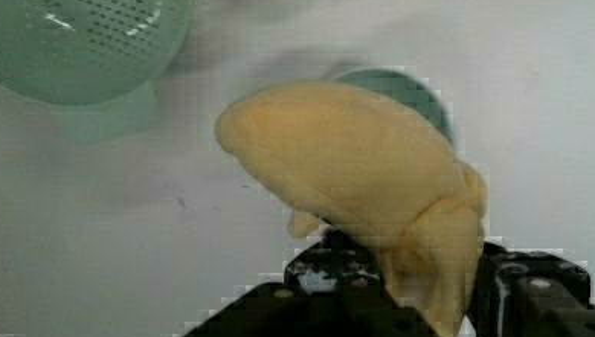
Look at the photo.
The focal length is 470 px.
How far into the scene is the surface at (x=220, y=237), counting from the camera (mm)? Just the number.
406

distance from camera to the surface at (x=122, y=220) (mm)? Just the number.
422

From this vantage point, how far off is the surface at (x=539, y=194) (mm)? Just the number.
402

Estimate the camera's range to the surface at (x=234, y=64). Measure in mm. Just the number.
429

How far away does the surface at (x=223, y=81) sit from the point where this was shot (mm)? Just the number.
428

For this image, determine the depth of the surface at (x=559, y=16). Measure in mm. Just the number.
421

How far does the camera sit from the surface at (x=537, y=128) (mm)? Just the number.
411

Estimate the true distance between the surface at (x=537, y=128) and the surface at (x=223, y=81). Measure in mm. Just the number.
283

